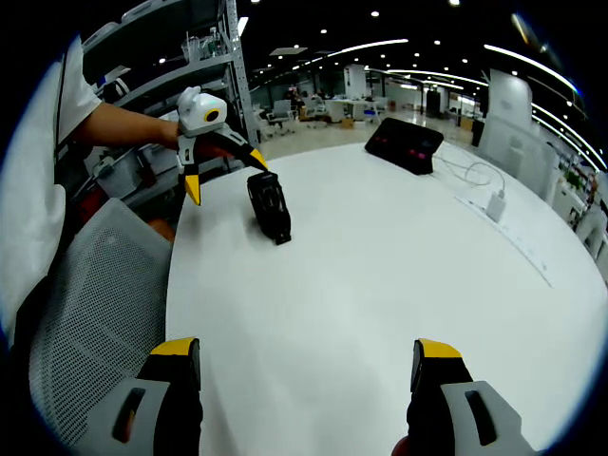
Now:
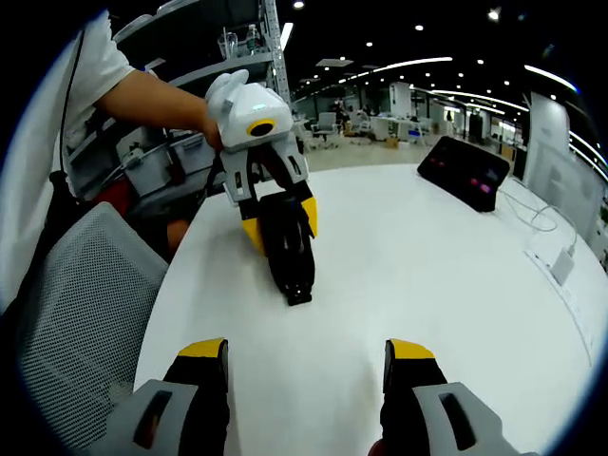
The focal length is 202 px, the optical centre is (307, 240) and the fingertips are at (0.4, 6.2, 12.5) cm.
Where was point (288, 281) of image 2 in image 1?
[275, 232]
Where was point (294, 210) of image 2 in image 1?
[272, 182]
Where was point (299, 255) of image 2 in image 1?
[280, 213]
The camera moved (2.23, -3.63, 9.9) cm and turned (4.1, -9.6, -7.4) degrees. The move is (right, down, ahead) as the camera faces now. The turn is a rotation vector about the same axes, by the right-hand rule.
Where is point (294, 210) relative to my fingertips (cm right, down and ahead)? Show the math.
In image 1: (272, 182)
Lens distortion: small
With the camera's turn undone = (272, 182) rotated by (-4.1, 9.6, 7.4) degrees = (313, 196)
Shift in x = 313 − 294 = 19 px
Pixels from centre = 313 − 307 = 6 px
Depth = (focal length × move right − pixels from centre × move ahead) / shift = (202 × 2.23 − 6 × 9.9) / 19 = (450.46 − 59.4) / 19 = 391.06 / 19 = 20.6 cm
Right of the camera = (x − centre x) × depth / focal length = (294 − 307) × 20.6 / 202 = -1.3 cm
Down from the camera = (y − centre y) × depth / focal length = (210 − 240) × 20.6 / 202 = -3.1 cm
Offset = (right, down, depth) − fingertips = (-1.3, -3.1, 20.6) − (0.4, 6.2, 12.5) = (-1.7, -9.3, 8.1) cm
Would closing now pinch that exact spot? no
